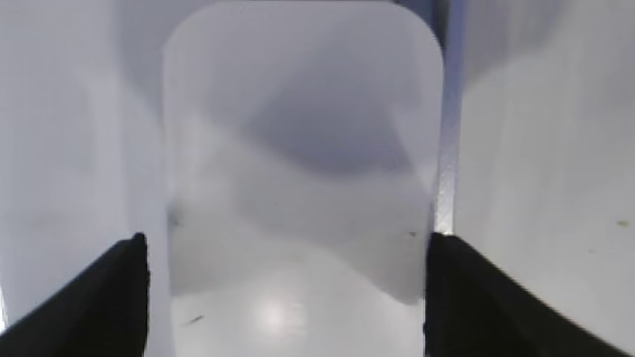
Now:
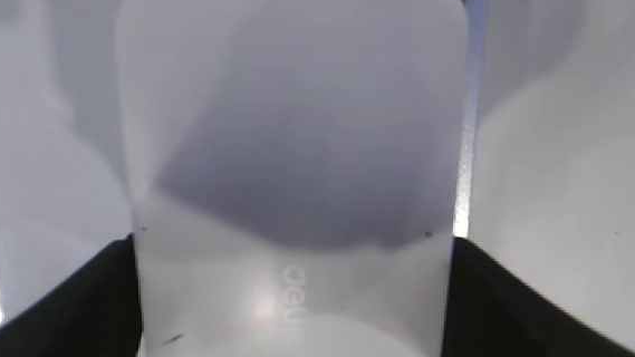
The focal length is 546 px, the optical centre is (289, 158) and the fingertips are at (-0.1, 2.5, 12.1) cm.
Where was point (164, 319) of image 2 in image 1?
[188, 302]
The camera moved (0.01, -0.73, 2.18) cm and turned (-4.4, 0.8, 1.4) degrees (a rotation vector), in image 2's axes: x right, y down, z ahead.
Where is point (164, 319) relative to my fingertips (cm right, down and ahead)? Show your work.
Match in image 1: (188, 302)
Lens distortion: small
Corrected for the turn = (188, 302) rotated by (4.4, -0.8, -1.4) degrees = (185, 261)
Shift in y = 261 - 319 = -58 px
Pixels from centre = 261 - 158 = 103 px
Depth = (focal length · move down - pixels from centre · move ahead) / shift = (546 · (-0.73) - 103 · 2.18) / (-58) = (-398.58 - 224.54) / (-58) = -623.12 / (-58) = 10.7 cm
Right of the camera = (x - centre x) · depth / focal length = (164 - 289) · 10.7 / 546 = -2.4 cm
Down from the camera = (y - centre y) · depth / focal length = (319 - 158) · 10.7 / 546 = 3.2 cm
From the fingertips = (right, down, depth) - fingertips = (-2.4, 3.2, 10.7) - (-0.1, 2.5, 12.1) = (-2.3, 0.7, -1.4) cm
Between the fingers? maybe
